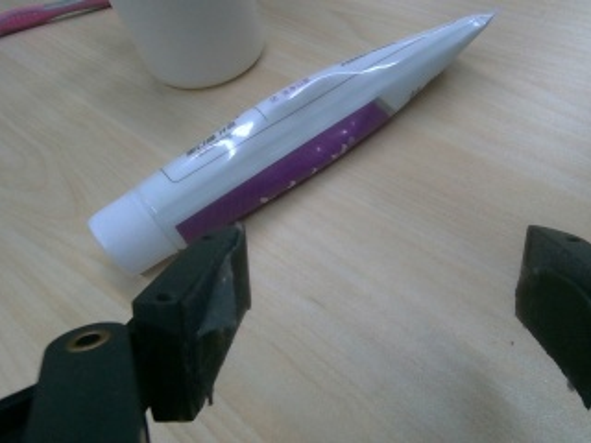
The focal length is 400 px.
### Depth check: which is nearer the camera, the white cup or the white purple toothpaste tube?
the white purple toothpaste tube

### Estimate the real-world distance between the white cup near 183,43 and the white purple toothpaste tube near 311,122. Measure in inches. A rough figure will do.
~3 inches

